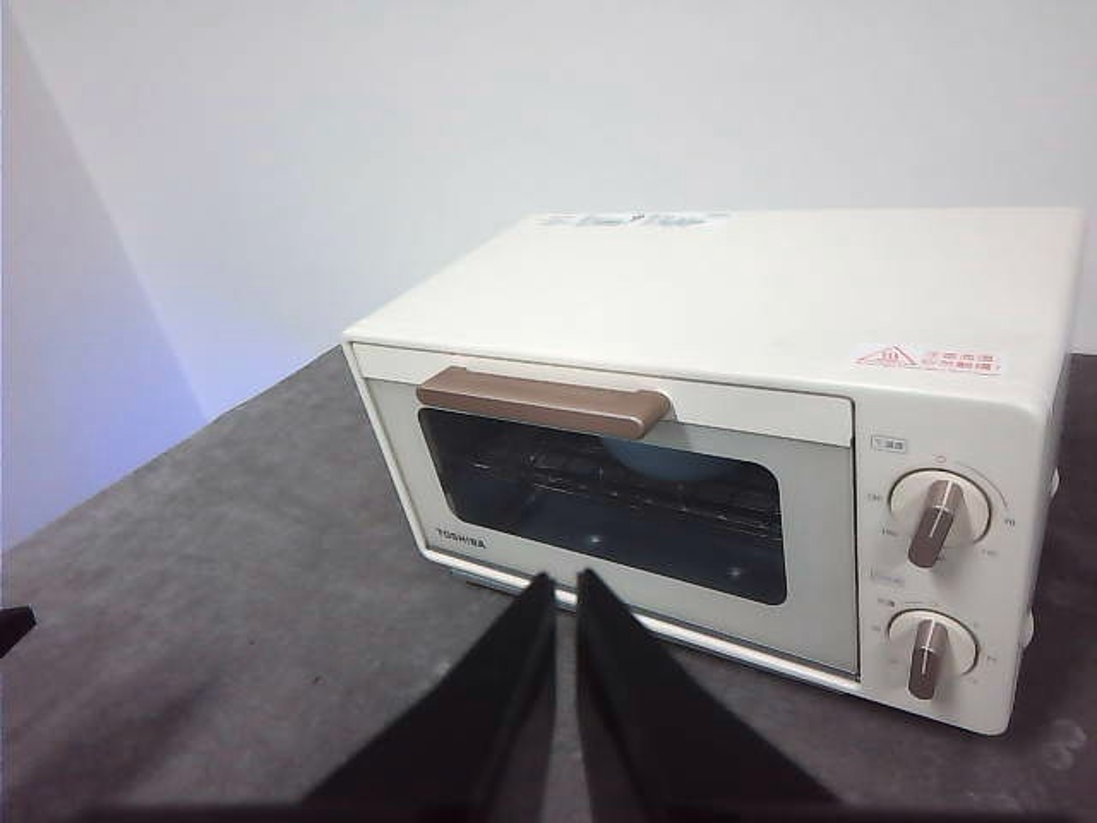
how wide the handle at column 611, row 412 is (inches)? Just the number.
0.8

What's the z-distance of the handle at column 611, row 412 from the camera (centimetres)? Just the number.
34.2

